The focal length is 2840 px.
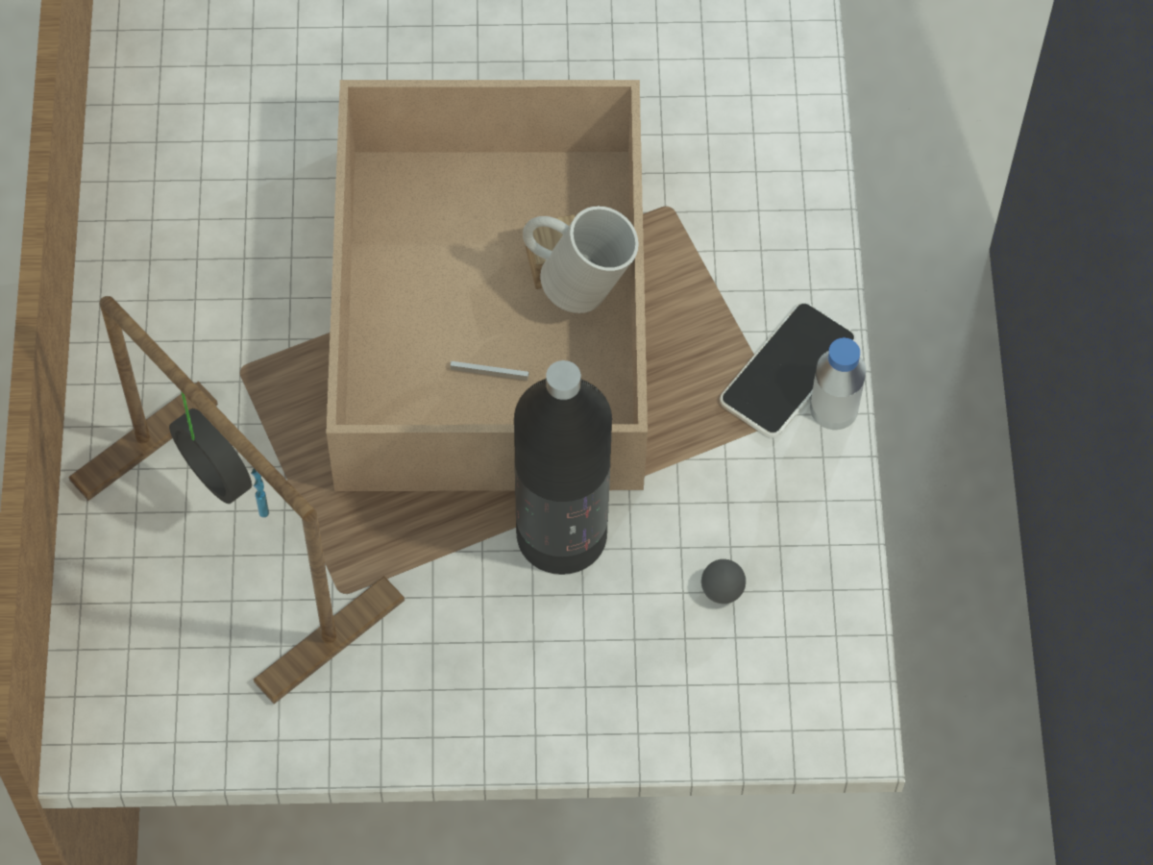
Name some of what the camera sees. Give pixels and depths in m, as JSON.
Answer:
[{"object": "ball", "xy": [723, 580], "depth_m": 2.669}, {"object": "phone", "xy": [783, 371], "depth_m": 2.814}]

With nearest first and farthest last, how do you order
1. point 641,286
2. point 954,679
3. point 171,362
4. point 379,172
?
point 171,362
point 641,286
point 379,172
point 954,679

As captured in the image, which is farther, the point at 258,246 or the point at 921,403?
the point at 921,403

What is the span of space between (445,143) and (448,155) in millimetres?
16

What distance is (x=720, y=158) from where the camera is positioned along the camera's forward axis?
2943 mm

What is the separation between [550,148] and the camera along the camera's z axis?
2934 millimetres

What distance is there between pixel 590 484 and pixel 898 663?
923 millimetres

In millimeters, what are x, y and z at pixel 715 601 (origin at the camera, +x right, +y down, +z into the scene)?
(131, 159, 2683)

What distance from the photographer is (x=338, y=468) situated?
8.903ft

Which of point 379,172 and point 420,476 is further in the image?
point 379,172

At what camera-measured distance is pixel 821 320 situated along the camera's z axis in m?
2.842

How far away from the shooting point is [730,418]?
2797 millimetres

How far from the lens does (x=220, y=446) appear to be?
2.606 metres

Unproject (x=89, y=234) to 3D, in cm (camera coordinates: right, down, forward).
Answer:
(-49.6, -20.2, 289.2)

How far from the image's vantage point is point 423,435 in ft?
8.715

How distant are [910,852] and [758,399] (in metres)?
0.728

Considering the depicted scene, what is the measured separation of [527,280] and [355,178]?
0.704 ft

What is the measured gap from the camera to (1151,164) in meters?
2.710
